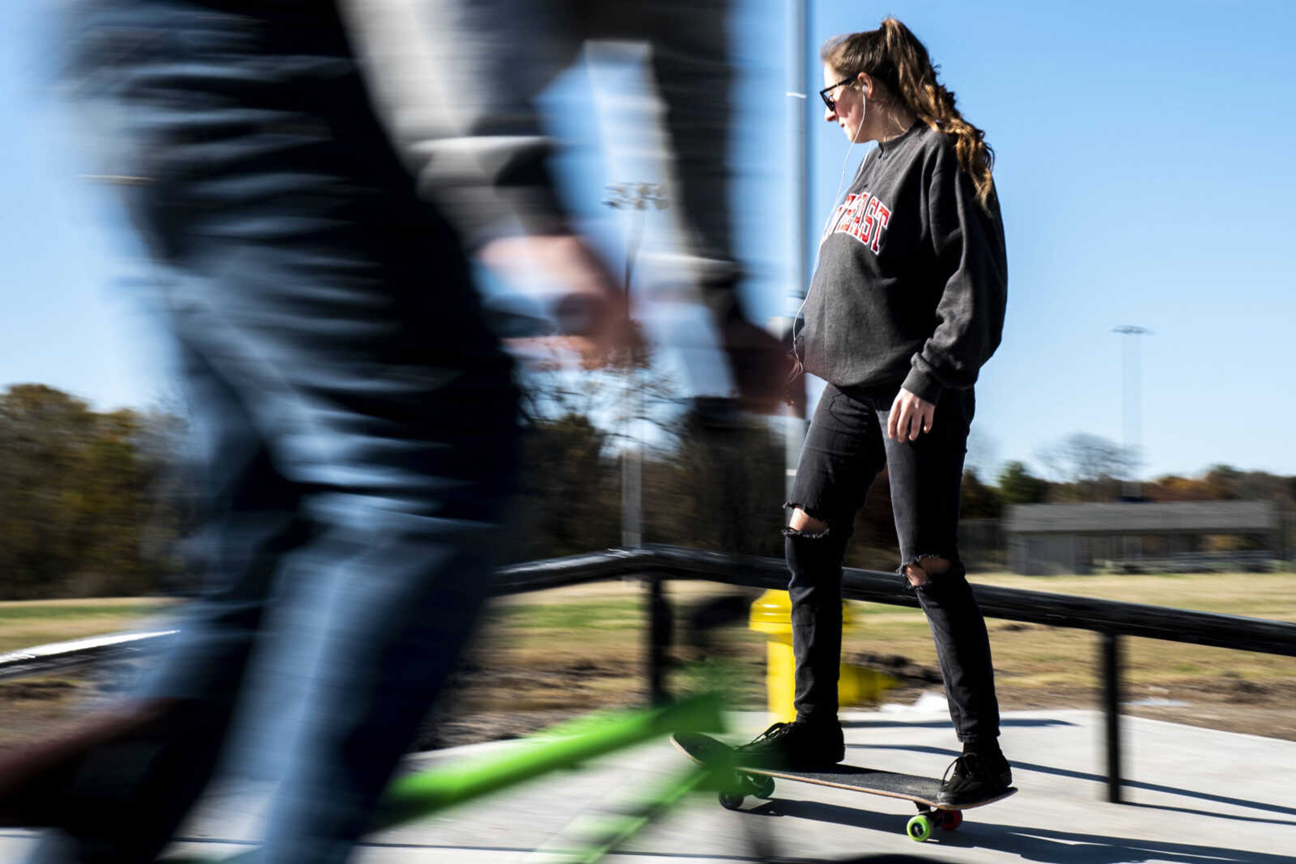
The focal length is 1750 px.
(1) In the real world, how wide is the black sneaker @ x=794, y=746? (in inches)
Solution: ~4.0 in
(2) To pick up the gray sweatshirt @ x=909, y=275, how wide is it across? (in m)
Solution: ~0.550 m
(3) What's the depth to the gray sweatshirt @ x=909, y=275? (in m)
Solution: ~3.748 m
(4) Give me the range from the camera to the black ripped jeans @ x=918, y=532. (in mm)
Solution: ~3652 mm
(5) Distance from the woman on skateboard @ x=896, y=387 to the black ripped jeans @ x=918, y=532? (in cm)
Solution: ~31.2 cm
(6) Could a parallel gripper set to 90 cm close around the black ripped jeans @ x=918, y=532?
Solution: yes
